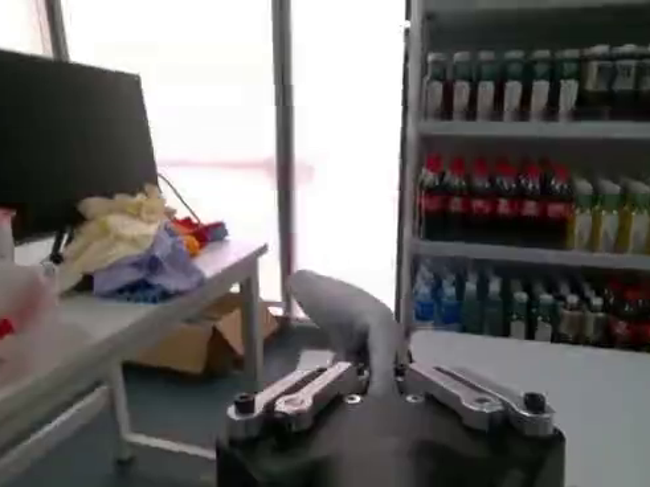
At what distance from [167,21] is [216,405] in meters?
1.748

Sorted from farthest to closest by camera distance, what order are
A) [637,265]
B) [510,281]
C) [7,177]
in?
[510,281], [637,265], [7,177]

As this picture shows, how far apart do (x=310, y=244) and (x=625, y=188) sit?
134.3 cm

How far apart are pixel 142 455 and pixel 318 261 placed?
3.621ft

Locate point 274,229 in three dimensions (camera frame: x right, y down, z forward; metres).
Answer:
(-0.247, -0.068, 2.199)

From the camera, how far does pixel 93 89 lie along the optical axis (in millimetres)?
983

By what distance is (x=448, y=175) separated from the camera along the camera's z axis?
131.3 centimetres

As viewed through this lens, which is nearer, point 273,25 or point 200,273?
point 200,273

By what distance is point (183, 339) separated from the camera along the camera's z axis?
1.855 meters

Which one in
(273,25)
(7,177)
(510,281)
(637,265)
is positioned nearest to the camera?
(7,177)

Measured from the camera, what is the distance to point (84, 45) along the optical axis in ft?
7.422

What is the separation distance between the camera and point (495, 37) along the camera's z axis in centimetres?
143.9

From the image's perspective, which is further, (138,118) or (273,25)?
(273,25)

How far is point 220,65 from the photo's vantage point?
2081mm

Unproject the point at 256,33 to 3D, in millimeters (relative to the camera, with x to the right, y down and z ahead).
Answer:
(-307, -945, 1993)

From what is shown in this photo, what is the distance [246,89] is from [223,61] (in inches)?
6.72

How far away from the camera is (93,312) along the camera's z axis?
2.287ft

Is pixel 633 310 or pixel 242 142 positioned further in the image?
pixel 242 142

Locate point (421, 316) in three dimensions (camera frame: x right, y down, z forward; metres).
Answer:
(0.313, 0.237, 1.392)

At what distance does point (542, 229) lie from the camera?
125.7cm

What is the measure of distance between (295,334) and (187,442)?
85.8 centimetres

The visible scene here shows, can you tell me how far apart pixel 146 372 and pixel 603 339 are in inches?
69.95

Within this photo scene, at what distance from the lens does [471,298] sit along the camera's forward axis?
1319 mm
